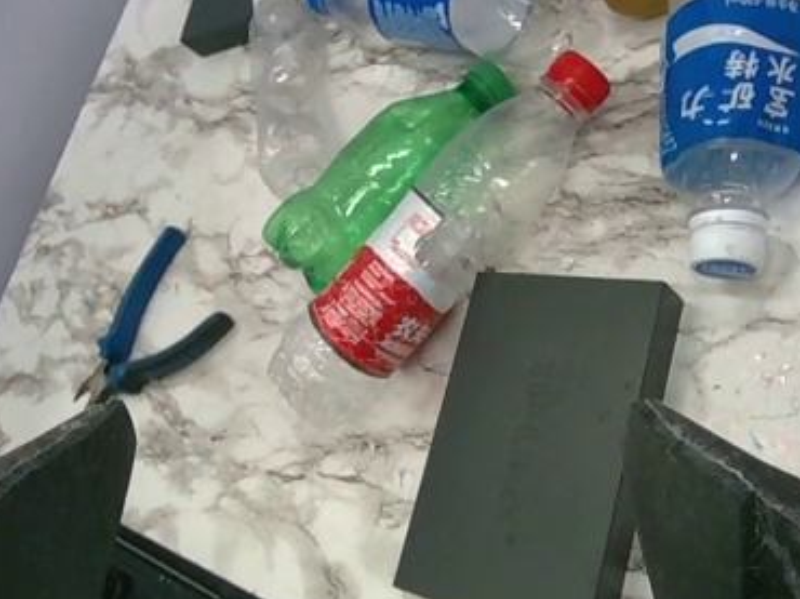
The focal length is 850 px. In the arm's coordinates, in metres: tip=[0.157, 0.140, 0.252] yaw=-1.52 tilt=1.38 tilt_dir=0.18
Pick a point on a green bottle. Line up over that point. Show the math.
Green bottle: at (321, 225)
Spot straight below the gripper: (762, 591)
Gap right in the picture ≈ -0.173 m
Gap up in the picture ≈ 0.199 m
Picture right, in the arm's axes = (cos(yaw), sin(yaw)) = (cos(-1.52), sin(-1.52)) = (0.051, -0.999)
Picture up, in the arm's axes = (-sin(yaw), cos(yaw)) = (0.999, 0.051)
Move = gap right · picture right + gap up · picture up = -0.173 · (0.051, -0.999) + 0.199 · (0.999, 0.051) = (0.190, 0.183) m
Target = tip + move = (0.157, 0.140) + (0.190, 0.183) = (0.347, 0.323) m
Length of the move = √(0.190² + 0.183²) = 0.264 m
Lined up before moving (within 0.02 m)? 0.264 ≥ 0.02, so no
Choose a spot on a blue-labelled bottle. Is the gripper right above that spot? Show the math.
Blue-labelled bottle: at (742, 24)
Spot straight below the gripper: (762, 591)
Gap right in the picture ≈ 0.053 m (measured parallel to the ground, though from here the point appears left of the landing spot)
Gap up in the picture ≈ 0.210 m
Picture right, in the arm's axes = (cos(yaw), sin(yaw)) = (cos(-1.52), sin(-1.52)) = (0.051, -0.999)
Picture up, in the arm's axes = (-sin(yaw), cos(yaw)) = (0.999, 0.051)
Move = gap right · picture right + gap up · picture up = 0.053 · (0.051, -0.999) + 0.210 · (0.999, 0.051) = (0.212, -0.042) m
Target = tip + move = (0.157, 0.140) + (0.212, -0.042) = (0.369, 0.098) m
Length of the move = √(0.212² + (-0.042)²) = 0.216 m
Lined up (within 0.02 m)? 0.216 ≥ 0.02, so no
